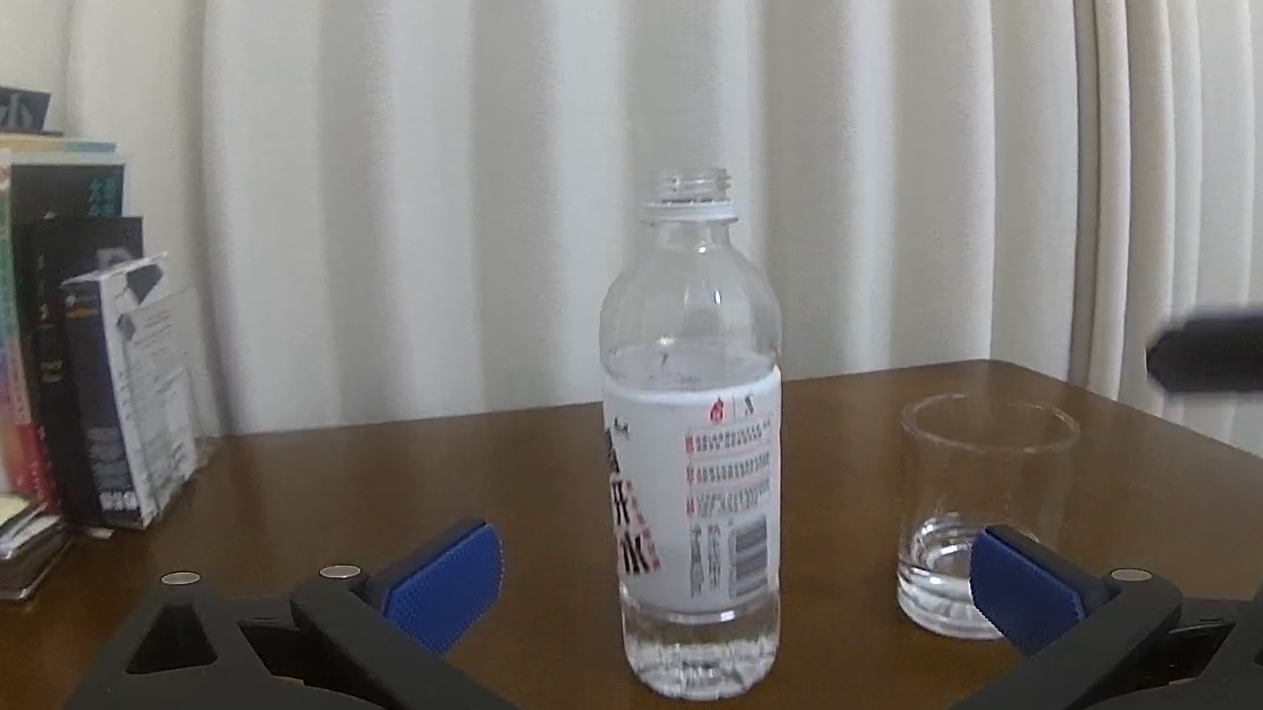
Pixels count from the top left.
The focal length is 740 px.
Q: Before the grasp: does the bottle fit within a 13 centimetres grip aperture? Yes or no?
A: Yes.
